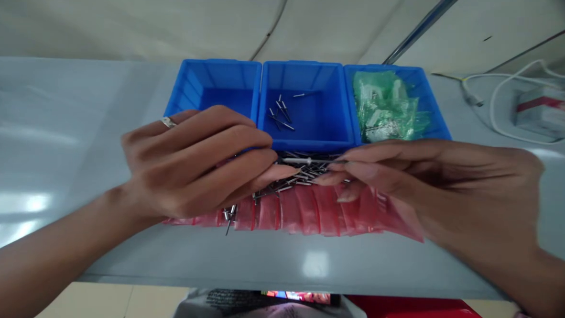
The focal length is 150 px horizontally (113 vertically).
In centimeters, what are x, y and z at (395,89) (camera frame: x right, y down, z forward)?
(12.6, -10.4, 18.2)

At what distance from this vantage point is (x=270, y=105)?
0.21 m

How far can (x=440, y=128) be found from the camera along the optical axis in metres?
0.18

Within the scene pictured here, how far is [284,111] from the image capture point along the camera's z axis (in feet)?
0.70

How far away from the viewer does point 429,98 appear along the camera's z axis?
0.19 metres

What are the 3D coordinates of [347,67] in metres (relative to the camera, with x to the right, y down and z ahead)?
(0.078, -0.149, 0.191)

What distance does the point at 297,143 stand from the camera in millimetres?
150

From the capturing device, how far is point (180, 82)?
161 millimetres

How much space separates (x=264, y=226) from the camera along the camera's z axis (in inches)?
5.93

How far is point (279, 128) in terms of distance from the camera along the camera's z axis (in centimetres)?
20.4

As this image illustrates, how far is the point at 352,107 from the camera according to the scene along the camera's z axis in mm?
172

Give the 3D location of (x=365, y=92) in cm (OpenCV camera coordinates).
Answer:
(9.1, -9.9, 17.7)
